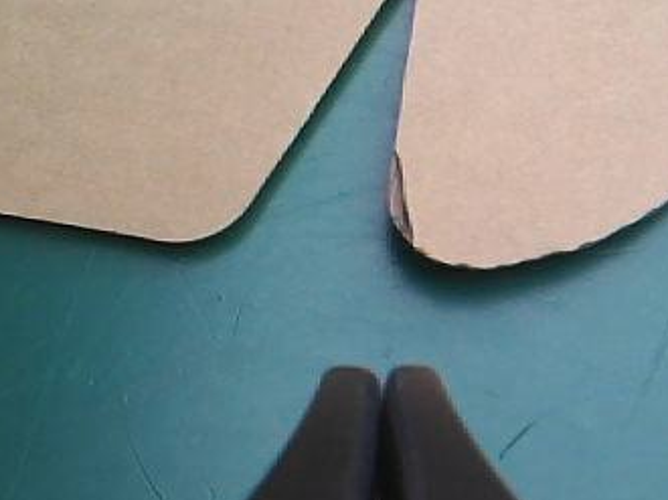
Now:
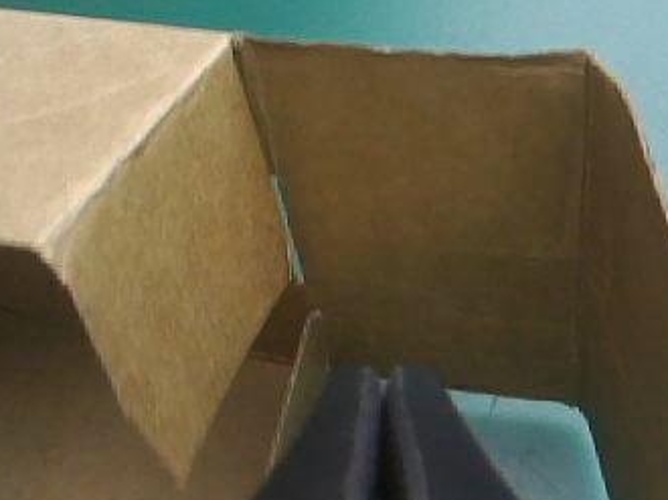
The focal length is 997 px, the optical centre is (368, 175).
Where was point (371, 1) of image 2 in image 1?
out of view
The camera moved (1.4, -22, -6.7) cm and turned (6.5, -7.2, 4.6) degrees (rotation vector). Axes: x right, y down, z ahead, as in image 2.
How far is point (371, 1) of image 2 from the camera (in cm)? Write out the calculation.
In image 1: out of view, so can't triangulate
Depth ≈ 54.8 cm
